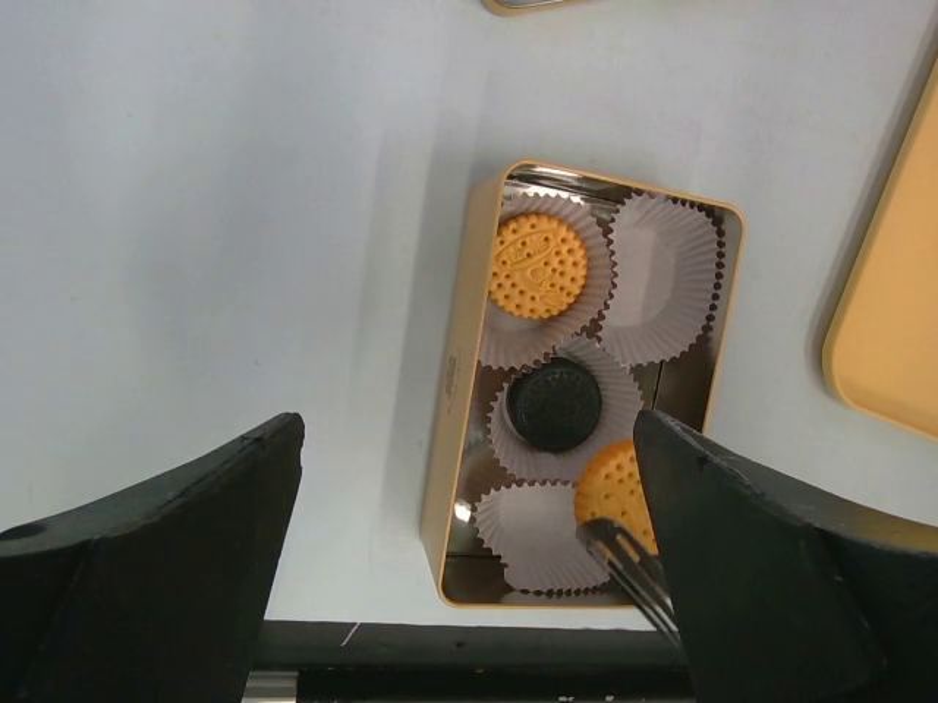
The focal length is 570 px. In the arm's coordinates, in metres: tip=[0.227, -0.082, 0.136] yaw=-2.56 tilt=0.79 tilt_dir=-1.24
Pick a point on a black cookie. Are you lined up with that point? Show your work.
Black cookie: at (554, 402)
Spot straight below the gripper: (406, 362)
Gap right in the image ≈ 0.068 m
Gap up in the image ≈ -0.019 m
Image right, in the arm's axes = (cos(yaw), sin(yaw)) = (cos(-2.56), sin(-2.56)) = (-0.836, -0.549)
Image up, in the arm's axes = (-sin(yaw), cos(yaw)) = (0.549, -0.836)
Move = gap right × image right + gap up × image up = 0.068 × (-0.836, -0.549) + (-0.019) × (0.549, -0.836) = (-0.067, -0.021) m
Goal = tip + move = (0.227, -0.082) + (-0.067, -0.021) = (0.160, -0.103) m
Distance to move = √((-0.067)² + (-0.021)²) = 0.070 m
Lined up (within 0.02 m)? 0.070 ≥ 0.02, so no
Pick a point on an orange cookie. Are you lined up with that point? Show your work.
Orange cookie: at (538, 270)
Spot straight below the gripper: (406, 362)
Gap right in the image ≈ 0.058 m
Gap up in the image ≈ 0.043 m
Image right, in the arm's axes = (cos(yaw), sin(yaw)) = (cos(-2.56), sin(-2.56)) = (-0.836, -0.549)
Image up, in the arm's axes = (-sin(yaw), cos(yaw)) = (0.549, -0.836)
Move = gap right × image right + gap up × image up = 0.058 × (-0.836, -0.549) + 0.043 × (0.549, -0.836) = (-0.025, -0.068) m
Goal = tip + move = (0.227, -0.082) + (-0.025, -0.068) = (0.202, -0.150) m
Distance to move = √((-0.025)² + (-0.068)²) = 0.072 m
Lined up (within 0.02 m)? 0.072 ≥ 0.02, so no
